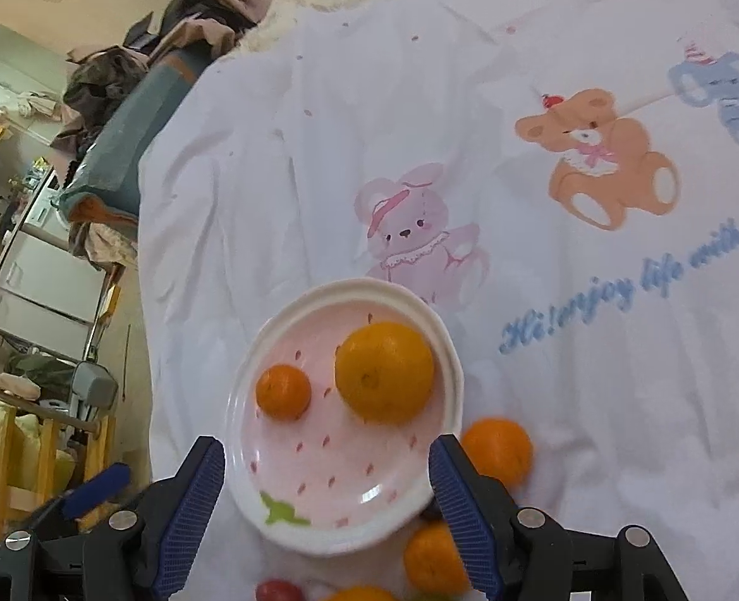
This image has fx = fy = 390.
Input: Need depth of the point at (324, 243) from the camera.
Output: 348 mm
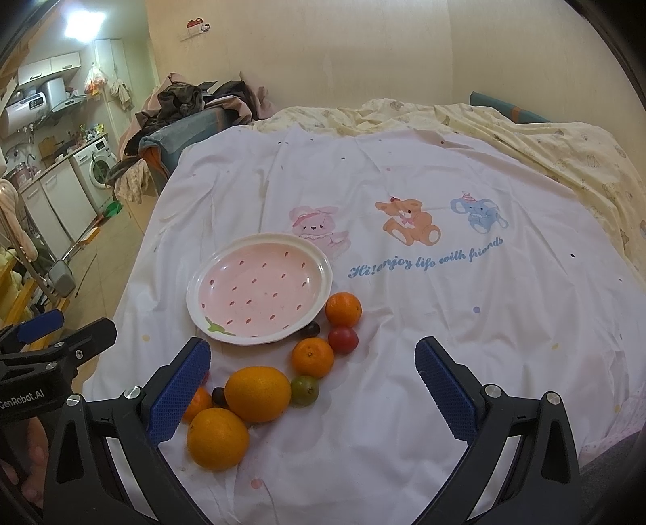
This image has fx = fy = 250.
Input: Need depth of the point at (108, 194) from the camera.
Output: 1967 mm
